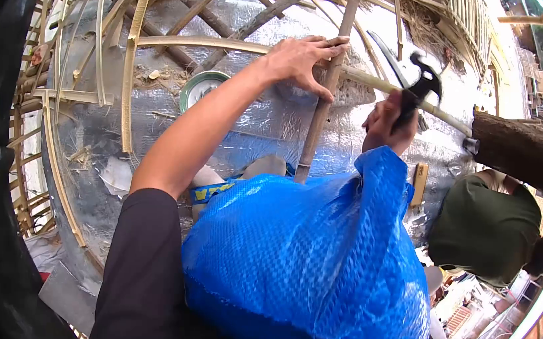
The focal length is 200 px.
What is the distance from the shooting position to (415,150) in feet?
1.857

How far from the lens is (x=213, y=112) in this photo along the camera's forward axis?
253 mm

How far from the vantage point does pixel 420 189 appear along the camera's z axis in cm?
60.1

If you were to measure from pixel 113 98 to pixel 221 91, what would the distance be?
0.291 metres

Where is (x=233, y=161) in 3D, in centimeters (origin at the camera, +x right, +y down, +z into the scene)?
(-8.7, -2.0, 46.8)

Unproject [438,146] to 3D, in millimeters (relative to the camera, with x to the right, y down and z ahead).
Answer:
(641, -89, 585)

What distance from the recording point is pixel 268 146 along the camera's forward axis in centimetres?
47.6

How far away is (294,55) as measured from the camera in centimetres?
30.9

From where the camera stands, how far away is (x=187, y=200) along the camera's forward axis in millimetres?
460

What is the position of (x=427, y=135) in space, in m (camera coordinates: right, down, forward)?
(0.560, -0.124, 0.569)

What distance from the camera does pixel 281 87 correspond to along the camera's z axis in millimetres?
417

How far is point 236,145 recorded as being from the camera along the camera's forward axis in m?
0.459

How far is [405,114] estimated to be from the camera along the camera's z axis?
0.219m
